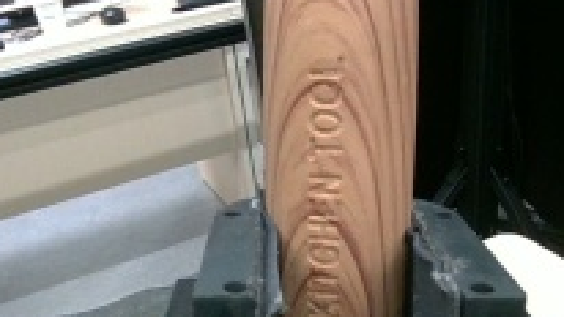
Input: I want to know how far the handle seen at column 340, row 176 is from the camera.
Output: Estimated at 0.09 m.
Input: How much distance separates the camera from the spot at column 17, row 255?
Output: 2.10 m, roughly.
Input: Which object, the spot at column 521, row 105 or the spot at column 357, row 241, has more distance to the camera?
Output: The spot at column 521, row 105 is further.
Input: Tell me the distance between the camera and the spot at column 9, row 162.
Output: I'd estimate 1.60 m.
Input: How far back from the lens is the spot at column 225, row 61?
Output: Its depth is about 1.76 m.
